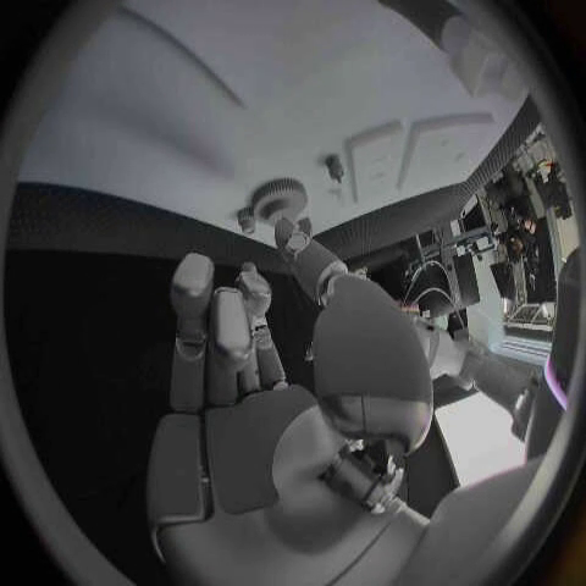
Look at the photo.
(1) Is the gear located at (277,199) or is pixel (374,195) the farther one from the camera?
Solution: Pixel (374,195).
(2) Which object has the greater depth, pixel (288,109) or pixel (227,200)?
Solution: Pixel (227,200).
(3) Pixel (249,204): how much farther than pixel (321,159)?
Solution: About 4.0 cm.
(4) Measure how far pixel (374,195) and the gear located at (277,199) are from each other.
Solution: About 14.5 cm.
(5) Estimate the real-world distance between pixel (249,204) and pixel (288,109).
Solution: About 10.0 cm.
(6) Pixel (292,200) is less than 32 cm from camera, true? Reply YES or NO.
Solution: YES.
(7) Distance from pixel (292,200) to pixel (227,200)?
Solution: About 6.6 cm.
